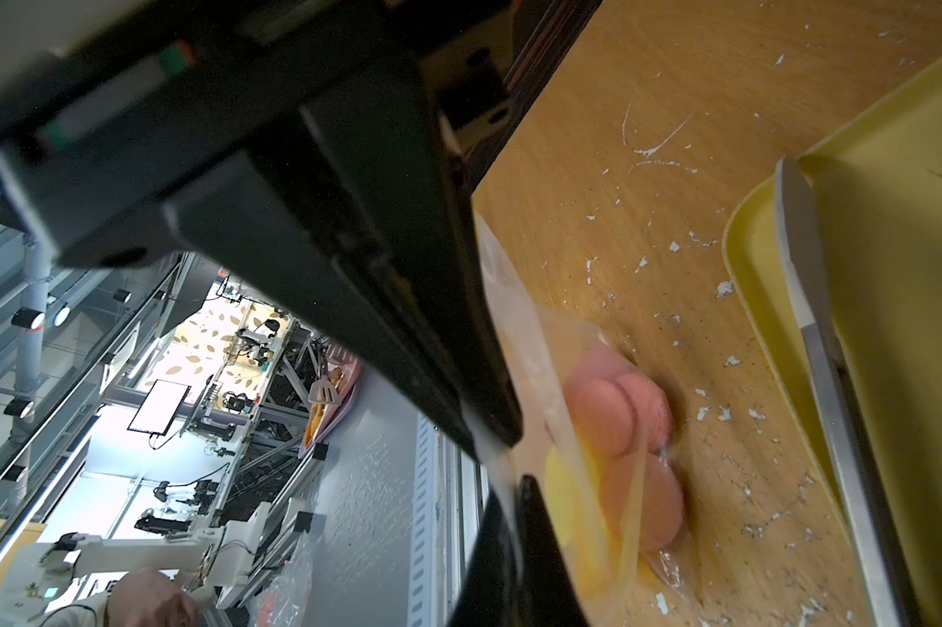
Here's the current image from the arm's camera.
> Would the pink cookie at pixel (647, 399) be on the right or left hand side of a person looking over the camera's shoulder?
right
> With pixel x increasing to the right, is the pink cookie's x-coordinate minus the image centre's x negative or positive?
positive
